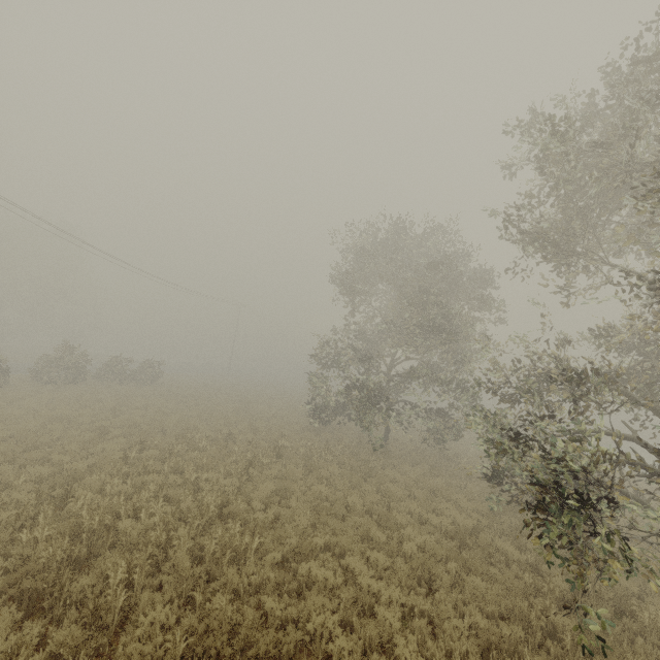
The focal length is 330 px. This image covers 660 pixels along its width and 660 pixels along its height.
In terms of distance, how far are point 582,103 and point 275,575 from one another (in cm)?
1466

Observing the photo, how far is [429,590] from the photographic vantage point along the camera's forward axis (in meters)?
7.95

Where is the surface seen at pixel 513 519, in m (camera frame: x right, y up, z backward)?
(6.68, -6.90, -12.04)

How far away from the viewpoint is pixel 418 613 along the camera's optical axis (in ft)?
21.2

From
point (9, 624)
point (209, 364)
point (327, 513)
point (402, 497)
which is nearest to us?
point (9, 624)

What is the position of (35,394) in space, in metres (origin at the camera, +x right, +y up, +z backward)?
(-18.12, -3.97, -20.31)

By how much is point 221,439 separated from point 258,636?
10886 mm

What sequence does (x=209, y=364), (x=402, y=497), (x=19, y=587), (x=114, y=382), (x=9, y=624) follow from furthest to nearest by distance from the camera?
(x=209, y=364), (x=114, y=382), (x=402, y=497), (x=19, y=587), (x=9, y=624)

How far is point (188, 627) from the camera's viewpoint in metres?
5.61

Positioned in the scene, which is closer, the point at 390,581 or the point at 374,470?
the point at 390,581

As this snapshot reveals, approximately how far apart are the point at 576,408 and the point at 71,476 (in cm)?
1422

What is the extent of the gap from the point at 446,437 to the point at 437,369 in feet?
12.6

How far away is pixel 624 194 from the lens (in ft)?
31.1

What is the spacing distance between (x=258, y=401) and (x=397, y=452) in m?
17.2

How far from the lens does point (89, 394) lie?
22422 mm

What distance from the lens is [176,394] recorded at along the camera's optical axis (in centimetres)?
2808

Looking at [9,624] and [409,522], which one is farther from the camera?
[409,522]

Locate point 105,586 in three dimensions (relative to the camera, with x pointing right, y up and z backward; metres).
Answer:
(-4.21, -4.81, -6.20)

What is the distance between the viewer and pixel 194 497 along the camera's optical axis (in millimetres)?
10289

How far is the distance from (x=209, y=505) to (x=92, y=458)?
240 inches

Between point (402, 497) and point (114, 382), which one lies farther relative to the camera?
point (114, 382)

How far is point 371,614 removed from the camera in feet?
22.7
